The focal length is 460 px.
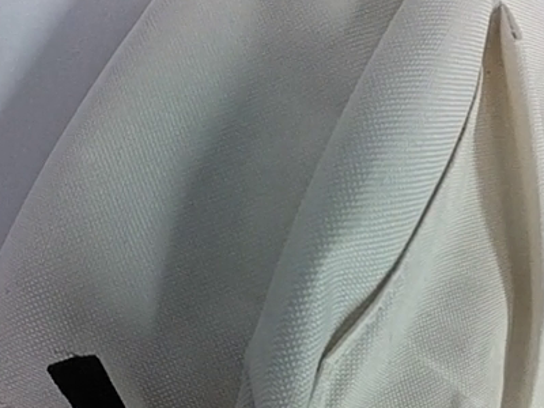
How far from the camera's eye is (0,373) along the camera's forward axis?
0.351ft

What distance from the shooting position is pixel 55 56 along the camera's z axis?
5.52 inches

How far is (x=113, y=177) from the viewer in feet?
0.440

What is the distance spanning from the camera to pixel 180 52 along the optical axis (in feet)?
0.494

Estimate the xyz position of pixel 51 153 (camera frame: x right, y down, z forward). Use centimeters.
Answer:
(-7.3, -1.7, 14.1)

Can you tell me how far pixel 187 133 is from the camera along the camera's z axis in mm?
149

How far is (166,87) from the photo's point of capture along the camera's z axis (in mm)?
147

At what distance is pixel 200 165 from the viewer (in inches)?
5.94

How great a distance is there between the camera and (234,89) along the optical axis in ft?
0.521

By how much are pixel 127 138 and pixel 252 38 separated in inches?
2.39

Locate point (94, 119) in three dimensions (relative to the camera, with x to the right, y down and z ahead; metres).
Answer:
(-0.054, -0.026, 0.134)

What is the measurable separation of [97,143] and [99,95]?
0.055 ft

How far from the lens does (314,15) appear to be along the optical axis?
163 mm

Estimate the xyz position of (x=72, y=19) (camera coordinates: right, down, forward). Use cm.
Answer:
(-7.0, -6.4, 14.3)
